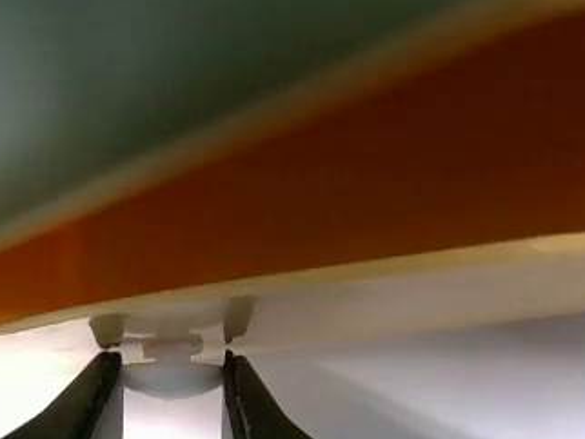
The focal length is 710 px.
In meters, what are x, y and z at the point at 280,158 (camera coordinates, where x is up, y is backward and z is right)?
(0.014, -0.170, -0.003)

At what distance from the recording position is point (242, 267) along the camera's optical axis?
17.4 centimetres

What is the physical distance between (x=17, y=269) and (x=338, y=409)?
109 mm

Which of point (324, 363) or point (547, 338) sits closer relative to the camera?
point (547, 338)

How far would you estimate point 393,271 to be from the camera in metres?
0.082

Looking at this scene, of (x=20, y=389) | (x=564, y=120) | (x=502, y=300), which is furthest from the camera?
(x=20, y=389)

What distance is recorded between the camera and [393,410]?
0.149m

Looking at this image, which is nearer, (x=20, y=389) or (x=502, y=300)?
(x=502, y=300)

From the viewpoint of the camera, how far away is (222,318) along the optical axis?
113mm

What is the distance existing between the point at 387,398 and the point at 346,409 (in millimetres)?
11

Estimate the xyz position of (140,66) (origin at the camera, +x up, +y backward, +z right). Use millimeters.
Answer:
(14, -65, -14)

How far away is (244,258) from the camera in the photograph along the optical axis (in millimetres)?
174

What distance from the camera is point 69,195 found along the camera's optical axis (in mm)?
99

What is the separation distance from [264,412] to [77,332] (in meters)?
0.040

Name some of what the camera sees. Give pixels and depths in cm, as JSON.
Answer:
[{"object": "yellow drawer", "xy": [384, 292], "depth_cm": 9.3}, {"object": "small white knob", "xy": [168, 354], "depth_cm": 13.9}, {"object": "green drawer", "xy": [77, 11], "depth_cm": 5.6}]

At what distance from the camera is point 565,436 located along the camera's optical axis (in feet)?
0.415

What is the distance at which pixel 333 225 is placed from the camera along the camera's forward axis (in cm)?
15.8

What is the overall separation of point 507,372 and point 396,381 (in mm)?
24
